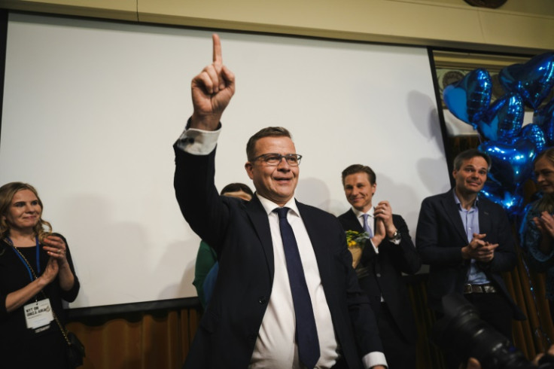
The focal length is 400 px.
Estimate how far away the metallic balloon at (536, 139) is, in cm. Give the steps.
Opposite edges: (523, 126), (545, 148)
True size ≈ 23.1 cm
Size in the image = √((545 − 523)² + (148 − 126)²) = 31 px
Distance = focal length × true size / size in the image = 400 × 23.1 / 31 = 298.1 cm
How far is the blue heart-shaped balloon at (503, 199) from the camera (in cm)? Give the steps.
Opposite edges: (487, 179), (522, 207)
True size ≈ 33.0 cm
Size in the image = √((522 − 487)² + (207 − 179)²) = 45 px
Distance = focal length × true size / size in the image = 400 × 33.0 / 45 = 293.3 cm
